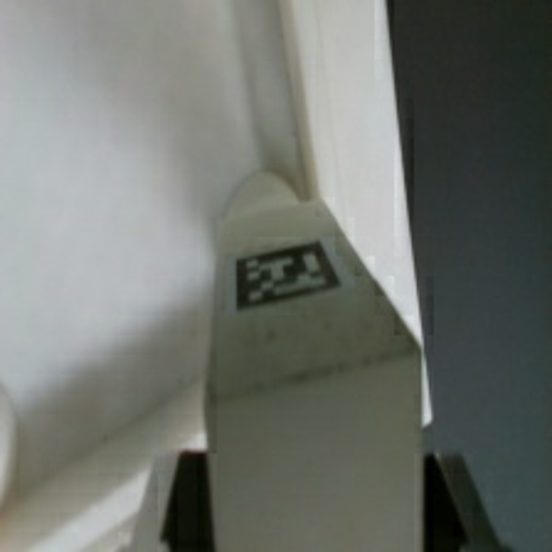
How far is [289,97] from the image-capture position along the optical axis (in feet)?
0.466

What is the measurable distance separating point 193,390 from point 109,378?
32mm

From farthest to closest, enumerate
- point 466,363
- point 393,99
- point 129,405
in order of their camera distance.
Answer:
1. point 466,363
2. point 129,405
3. point 393,99

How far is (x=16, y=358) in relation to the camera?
0.468ft

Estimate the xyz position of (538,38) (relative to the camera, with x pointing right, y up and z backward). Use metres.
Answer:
(0.104, 0.053, -0.157)

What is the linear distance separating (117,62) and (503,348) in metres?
0.174

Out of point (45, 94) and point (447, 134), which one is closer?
point (45, 94)

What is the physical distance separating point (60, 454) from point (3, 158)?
0.065 metres

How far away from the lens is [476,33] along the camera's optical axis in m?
0.153

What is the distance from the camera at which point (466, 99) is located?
0.156 metres

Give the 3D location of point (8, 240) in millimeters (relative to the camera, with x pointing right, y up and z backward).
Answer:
(-95, 6, -136)

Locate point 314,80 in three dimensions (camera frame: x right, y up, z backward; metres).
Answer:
(0.010, 0.032, -0.117)

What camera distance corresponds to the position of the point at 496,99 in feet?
0.520

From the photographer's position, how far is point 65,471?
0.150 metres

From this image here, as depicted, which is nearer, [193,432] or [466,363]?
[193,432]

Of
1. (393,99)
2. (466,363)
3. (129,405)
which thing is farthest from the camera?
(466,363)

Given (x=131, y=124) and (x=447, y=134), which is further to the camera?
(x=447, y=134)

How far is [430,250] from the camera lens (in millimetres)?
164

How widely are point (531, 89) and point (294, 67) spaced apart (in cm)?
10.4

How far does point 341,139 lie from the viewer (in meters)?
0.121

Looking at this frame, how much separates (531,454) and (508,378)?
1.14 inches

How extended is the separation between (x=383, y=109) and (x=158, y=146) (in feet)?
0.252

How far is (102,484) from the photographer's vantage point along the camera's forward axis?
0.135m
